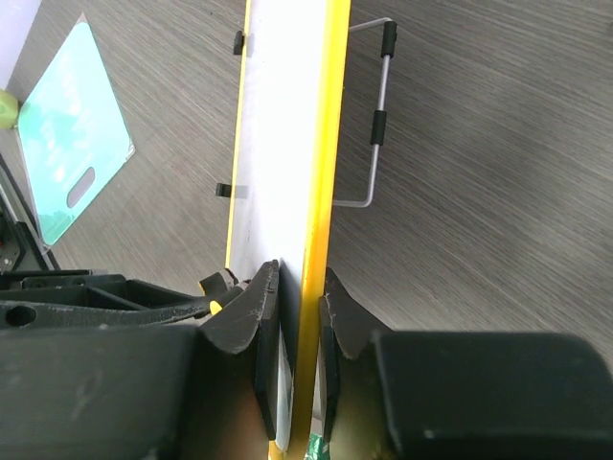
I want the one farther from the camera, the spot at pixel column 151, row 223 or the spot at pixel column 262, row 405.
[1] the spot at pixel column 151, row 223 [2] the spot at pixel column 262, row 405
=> 1
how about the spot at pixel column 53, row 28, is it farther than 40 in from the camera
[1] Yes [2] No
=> 2
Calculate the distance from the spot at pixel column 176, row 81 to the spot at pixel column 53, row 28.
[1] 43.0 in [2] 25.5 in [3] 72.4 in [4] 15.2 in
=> 4
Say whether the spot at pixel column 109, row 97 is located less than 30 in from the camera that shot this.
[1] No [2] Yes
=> 2
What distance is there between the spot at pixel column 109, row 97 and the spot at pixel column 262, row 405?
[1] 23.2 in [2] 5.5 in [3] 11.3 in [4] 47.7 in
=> 1
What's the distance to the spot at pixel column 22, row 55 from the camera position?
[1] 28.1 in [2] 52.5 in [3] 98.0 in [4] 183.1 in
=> 1
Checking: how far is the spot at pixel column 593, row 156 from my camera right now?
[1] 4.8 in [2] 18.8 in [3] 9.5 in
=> 3
